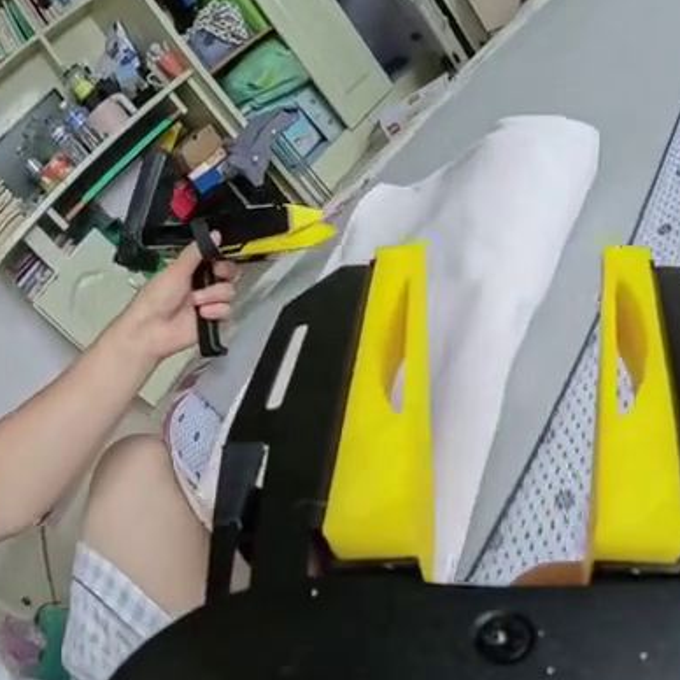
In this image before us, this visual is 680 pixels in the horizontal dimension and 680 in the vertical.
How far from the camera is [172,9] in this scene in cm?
217.6

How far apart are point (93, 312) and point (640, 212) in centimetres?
231.5

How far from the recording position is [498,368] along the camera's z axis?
289 millimetres

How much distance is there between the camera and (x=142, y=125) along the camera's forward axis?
2.280 metres

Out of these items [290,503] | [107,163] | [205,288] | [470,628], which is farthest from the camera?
[107,163]

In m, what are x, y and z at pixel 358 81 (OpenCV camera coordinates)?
(0.037, -1.478, 2.648)

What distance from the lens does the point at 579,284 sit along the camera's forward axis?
0.963 ft

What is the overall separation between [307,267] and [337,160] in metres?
2.249

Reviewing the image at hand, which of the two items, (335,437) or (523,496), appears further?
(523,496)

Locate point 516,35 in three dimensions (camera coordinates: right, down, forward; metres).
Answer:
(0.335, -0.634, 0.854)

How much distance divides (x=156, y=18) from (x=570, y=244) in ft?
8.178

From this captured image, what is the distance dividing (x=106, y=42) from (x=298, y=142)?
130.5 centimetres

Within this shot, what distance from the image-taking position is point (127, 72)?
2.323 m

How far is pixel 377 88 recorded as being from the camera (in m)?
2.720

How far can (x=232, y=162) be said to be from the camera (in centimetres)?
193.3

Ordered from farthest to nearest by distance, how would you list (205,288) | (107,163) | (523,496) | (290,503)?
(107,163) → (205,288) → (523,496) → (290,503)

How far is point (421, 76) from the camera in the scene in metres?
2.864

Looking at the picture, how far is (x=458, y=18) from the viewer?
6.386 ft

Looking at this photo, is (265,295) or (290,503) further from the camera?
(265,295)

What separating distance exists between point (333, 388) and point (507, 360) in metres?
0.226

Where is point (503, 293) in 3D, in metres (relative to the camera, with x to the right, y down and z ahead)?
(0.107, -0.030, 0.312)

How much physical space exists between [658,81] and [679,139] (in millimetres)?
142
